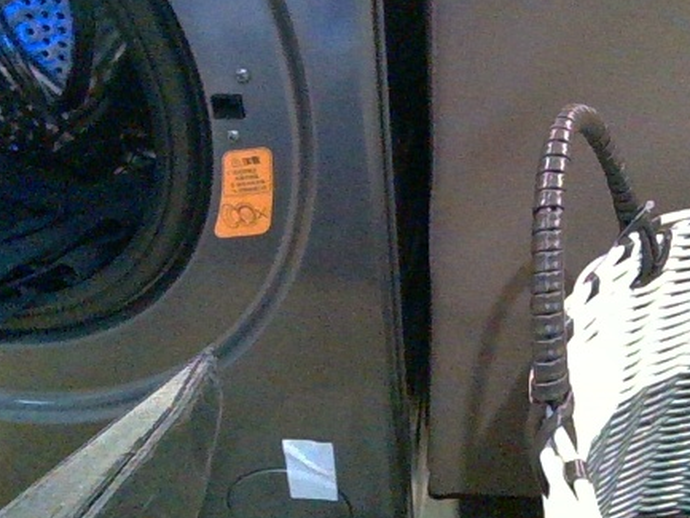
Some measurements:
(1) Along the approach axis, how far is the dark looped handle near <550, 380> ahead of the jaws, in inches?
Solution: approx. 2.8in
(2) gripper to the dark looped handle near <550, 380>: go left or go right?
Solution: right
